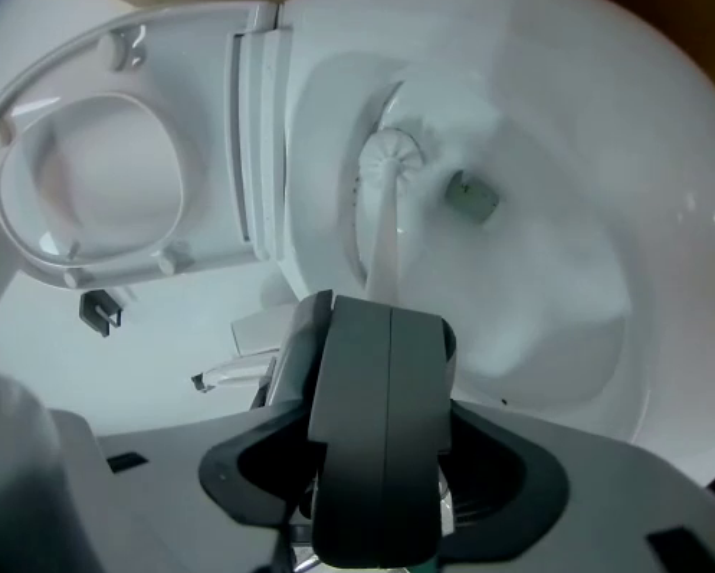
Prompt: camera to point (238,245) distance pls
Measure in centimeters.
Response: Close to 40cm.

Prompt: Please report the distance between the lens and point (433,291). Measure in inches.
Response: Roughly 13in.

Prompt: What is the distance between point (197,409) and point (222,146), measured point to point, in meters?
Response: 2.73m

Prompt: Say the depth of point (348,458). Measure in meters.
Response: I'd say 0.07m.

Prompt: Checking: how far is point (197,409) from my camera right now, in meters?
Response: About 1.92m.

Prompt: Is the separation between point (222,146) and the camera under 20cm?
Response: No.

